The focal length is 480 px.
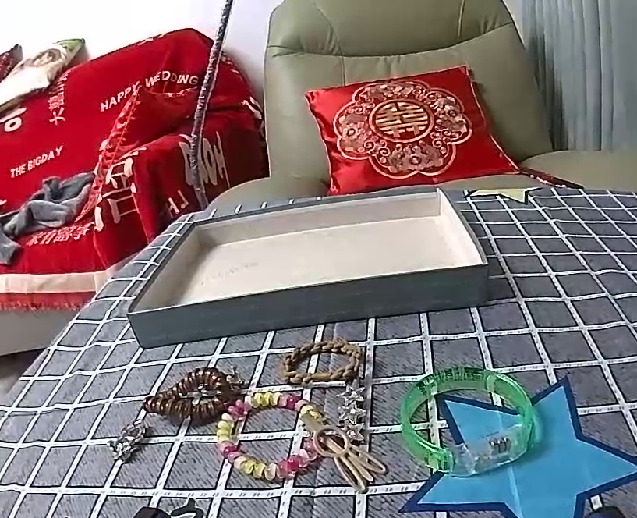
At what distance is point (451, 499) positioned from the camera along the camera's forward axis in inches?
7.95

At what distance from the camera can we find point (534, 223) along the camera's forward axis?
19.53 inches

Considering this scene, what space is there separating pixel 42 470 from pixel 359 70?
1222mm

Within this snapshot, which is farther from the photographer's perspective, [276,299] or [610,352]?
[276,299]

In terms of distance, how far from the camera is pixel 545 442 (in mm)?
222

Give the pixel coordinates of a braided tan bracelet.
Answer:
(323, 363)

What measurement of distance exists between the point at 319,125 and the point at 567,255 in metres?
0.869

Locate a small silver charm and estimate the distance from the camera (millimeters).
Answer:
[129, 442], 277 millimeters

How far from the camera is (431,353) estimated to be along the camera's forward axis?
311 millimetres

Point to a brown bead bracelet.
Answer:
(195, 394)

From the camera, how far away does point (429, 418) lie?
0.845 ft

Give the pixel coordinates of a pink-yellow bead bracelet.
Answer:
[269,434]

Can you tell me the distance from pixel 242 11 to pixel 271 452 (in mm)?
1824

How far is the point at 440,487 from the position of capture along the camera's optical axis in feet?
0.691

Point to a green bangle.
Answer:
(468, 421)

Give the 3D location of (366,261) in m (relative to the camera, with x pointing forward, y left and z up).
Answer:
(0.448, -0.045, -0.002)

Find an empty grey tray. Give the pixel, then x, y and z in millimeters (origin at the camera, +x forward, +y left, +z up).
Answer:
(312, 304), at (359, 5, -34)

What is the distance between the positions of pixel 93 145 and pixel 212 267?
143.6 centimetres

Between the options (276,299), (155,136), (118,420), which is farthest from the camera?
(155,136)

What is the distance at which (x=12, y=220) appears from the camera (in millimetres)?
1302

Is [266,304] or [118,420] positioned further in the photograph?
[266,304]

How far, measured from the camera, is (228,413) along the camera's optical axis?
292 mm

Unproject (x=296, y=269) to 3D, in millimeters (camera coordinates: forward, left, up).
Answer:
(460, 21, -10)
